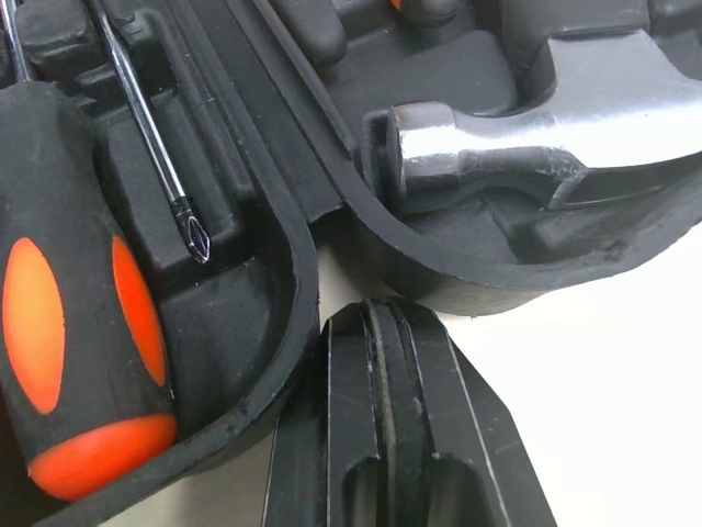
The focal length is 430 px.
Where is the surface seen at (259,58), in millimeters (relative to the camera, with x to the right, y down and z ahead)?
(-22, -49, 105)

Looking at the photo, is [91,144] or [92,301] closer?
[92,301]

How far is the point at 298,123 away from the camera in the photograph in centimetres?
9.6

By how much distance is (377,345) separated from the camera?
0.233ft

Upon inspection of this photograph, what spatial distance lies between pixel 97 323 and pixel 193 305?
2.7cm

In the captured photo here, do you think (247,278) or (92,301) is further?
(247,278)

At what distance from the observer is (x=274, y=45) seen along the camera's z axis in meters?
0.105

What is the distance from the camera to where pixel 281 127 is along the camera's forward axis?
0.321 feet

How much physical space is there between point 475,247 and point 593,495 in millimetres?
56

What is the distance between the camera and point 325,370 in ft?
0.229

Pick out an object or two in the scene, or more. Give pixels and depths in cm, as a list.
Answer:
- steel-headed hammer (528,142): 8.9 cm

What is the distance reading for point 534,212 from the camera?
0.324 ft

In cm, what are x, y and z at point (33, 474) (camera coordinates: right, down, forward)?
(-5.0, 3.4, 6.8)

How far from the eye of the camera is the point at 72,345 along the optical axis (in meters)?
0.072

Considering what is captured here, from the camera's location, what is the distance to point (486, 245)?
100mm

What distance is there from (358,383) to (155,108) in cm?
9.1

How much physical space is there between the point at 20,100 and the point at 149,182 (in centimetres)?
3.2
